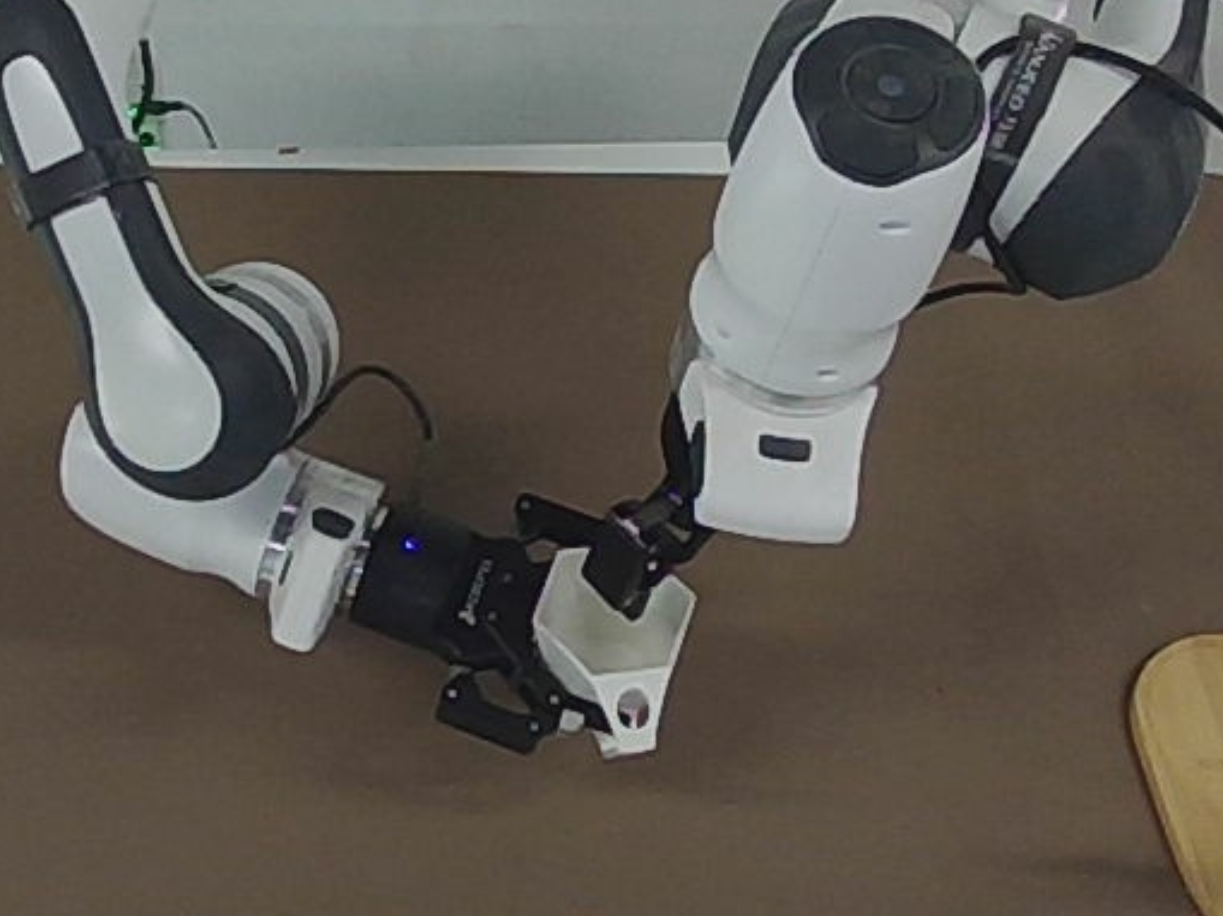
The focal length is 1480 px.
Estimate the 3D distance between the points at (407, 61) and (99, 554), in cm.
110.1
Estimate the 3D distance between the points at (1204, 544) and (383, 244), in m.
0.65
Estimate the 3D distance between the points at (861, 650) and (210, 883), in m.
0.45
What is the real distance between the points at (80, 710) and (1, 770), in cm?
6.0
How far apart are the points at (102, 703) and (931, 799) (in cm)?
53.0
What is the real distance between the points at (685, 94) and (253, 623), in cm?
125.0
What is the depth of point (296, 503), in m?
0.80
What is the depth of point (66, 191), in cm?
69.7
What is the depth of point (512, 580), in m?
0.83
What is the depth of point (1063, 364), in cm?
112.9
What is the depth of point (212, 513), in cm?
80.5
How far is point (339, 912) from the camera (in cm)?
87.7
